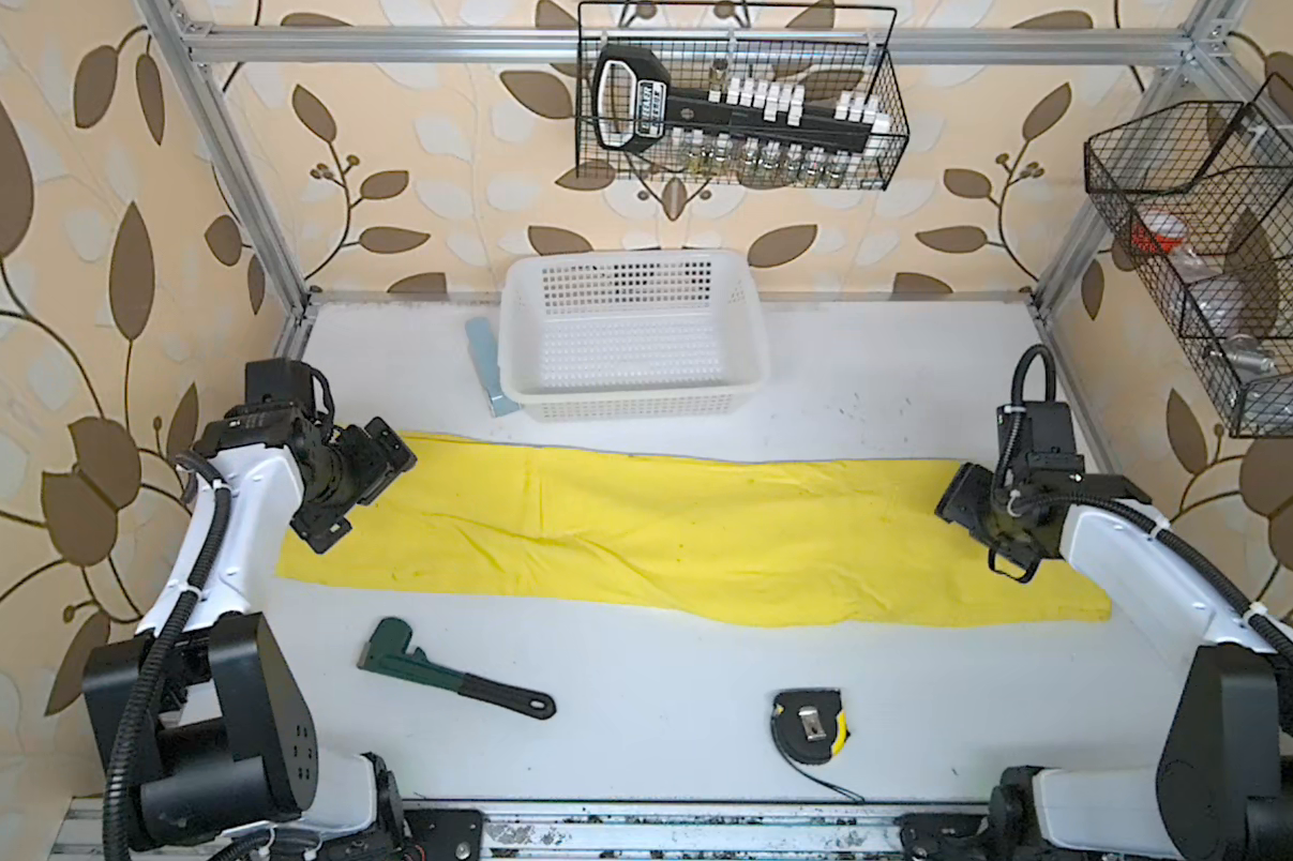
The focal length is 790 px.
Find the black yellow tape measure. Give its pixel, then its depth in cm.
(811, 727), 80.3 cm
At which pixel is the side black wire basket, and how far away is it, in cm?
(1258, 236), 81.7 cm
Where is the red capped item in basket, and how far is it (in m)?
(1158, 231), 0.821 m
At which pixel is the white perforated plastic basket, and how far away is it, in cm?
(581, 334), 119.0 cm
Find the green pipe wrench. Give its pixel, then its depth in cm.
(391, 649), 86.7 cm
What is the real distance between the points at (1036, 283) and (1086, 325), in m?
0.10
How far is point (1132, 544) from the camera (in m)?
0.56
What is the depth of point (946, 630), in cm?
89.2
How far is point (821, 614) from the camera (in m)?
0.90
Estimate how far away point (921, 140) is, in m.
1.05
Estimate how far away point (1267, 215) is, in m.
0.80
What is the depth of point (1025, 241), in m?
1.18
